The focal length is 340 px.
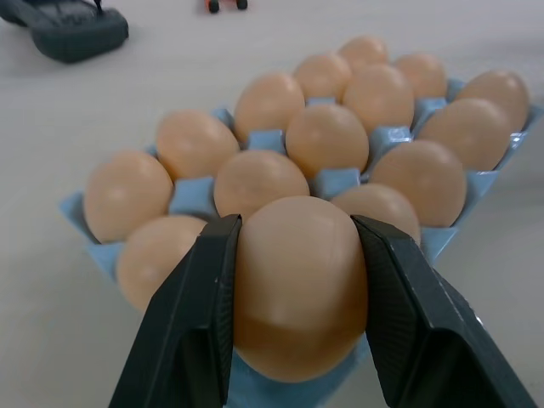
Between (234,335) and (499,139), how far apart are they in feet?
0.465

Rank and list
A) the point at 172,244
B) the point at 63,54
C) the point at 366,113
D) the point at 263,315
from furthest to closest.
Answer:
the point at 63,54 > the point at 366,113 > the point at 172,244 > the point at 263,315

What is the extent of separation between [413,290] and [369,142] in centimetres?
11.3

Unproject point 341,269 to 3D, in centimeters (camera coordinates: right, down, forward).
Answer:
(1.6, 1.5, 7.9)

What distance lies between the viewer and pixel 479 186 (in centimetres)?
14.7

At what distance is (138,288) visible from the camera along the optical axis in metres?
0.116

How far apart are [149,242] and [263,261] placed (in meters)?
0.058

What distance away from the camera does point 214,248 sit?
73 millimetres

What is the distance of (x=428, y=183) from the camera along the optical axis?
12.6cm

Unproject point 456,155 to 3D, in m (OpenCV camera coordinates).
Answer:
(0.083, -0.023, 0.150)

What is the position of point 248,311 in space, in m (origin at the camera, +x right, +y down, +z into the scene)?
(-0.005, 0.025, 0.079)

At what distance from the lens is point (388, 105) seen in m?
0.164

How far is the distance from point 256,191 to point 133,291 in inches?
2.30

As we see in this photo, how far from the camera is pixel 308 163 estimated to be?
14.4 centimetres

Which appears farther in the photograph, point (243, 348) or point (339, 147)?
point (339, 147)

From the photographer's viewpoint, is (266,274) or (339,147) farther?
(339,147)

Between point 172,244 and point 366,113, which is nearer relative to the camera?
point 172,244

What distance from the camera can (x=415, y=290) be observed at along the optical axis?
62 mm

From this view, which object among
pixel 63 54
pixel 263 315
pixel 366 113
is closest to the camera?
pixel 263 315

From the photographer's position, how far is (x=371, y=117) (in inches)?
6.59

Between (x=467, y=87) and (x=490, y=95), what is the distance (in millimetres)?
15

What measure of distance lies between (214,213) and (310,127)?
0.185ft

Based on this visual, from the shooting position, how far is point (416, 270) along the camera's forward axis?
0.066 metres
